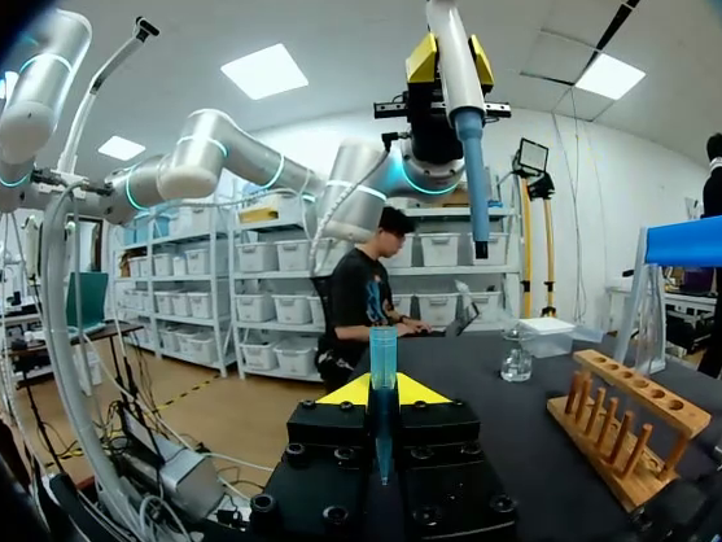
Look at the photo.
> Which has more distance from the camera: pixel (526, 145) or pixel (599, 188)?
pixel (599, 188)
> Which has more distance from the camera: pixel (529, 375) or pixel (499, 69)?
pixel (499, 69)
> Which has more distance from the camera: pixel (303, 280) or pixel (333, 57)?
pixel (303, 280)
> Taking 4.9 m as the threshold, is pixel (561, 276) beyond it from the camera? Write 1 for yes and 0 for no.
0
